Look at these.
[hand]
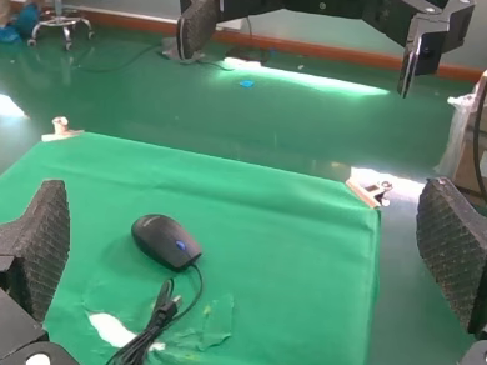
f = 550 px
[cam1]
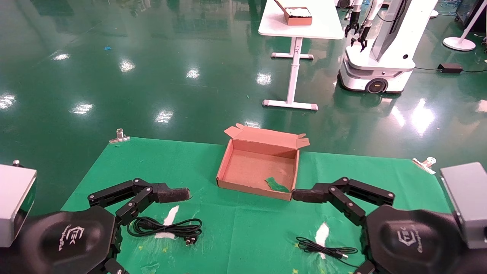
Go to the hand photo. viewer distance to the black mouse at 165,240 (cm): 73
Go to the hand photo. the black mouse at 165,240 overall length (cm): 10
